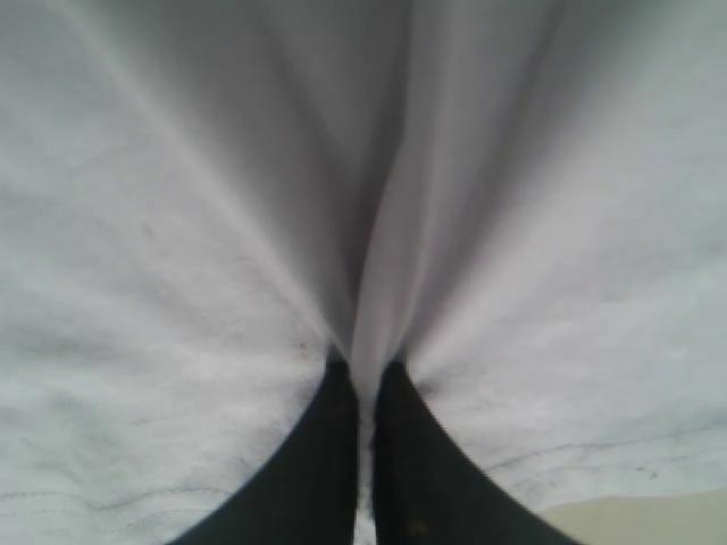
So how far away from us is the point at (250,243) in this picture?
1: 0.10 m
2: 0.16 m
1: 0.10 m
So which is further, the point at (347,338) or the point at (482,509)?
1: the point at (482,509)
2: the point at (347,338)
2: the point at (347,338)
Estimate the camera's range to the T-shirt near (170,226).
1: 0.05 m
2: 0.10 m
2: 0.10 m
